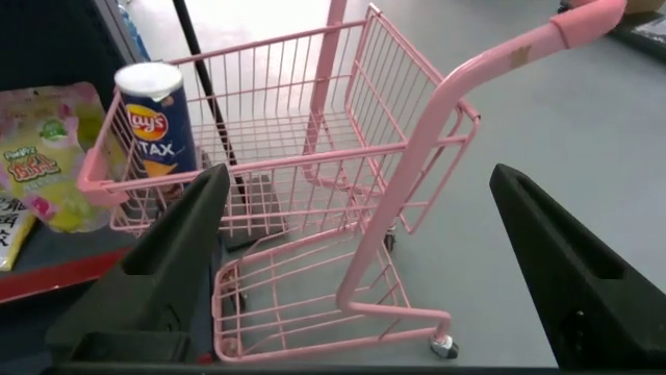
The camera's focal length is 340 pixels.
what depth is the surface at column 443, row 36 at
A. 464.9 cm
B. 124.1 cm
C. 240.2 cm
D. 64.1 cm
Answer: C.
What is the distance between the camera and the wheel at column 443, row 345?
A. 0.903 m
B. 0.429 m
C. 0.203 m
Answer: A.
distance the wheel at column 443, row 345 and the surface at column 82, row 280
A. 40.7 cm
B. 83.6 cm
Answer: B.
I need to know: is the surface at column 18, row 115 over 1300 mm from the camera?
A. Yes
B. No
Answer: B.
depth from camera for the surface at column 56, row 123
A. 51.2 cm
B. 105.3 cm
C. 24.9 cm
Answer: A.
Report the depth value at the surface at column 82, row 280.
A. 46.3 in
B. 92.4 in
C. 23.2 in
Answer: C.
